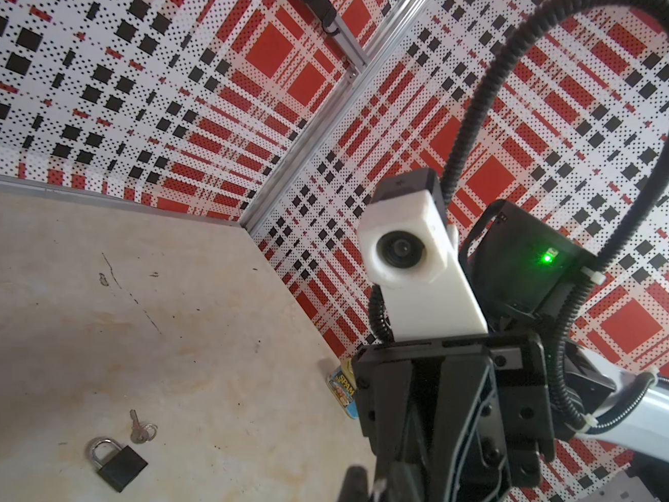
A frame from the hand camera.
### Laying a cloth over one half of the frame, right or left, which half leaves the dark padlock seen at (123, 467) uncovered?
Right.

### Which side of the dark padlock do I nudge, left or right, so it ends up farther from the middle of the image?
Right.

